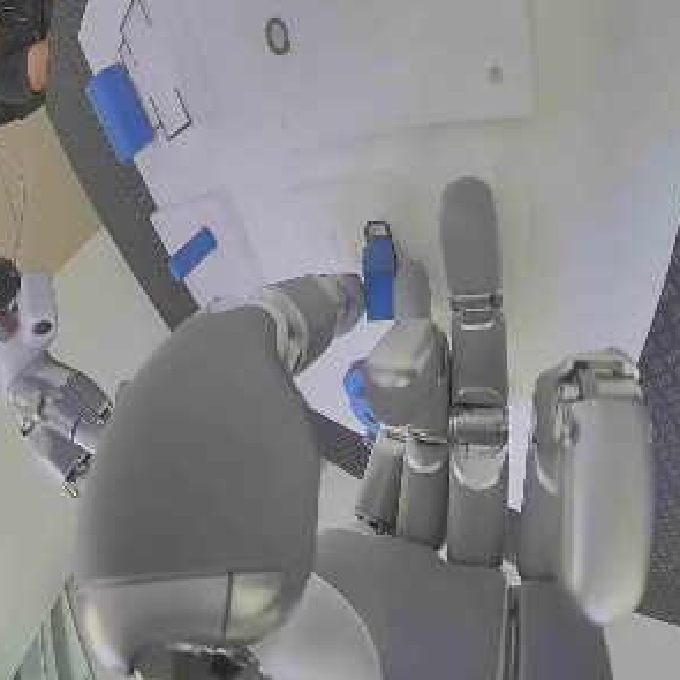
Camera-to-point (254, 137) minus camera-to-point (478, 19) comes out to 7.9 cm.
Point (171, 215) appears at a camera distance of 23.1 cm.
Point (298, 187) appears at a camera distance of 14.6 cm.
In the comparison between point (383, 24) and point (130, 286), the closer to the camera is point (383, 24).
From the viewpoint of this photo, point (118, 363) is 106.0 cm away.
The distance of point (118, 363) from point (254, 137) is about 124.8 cm.
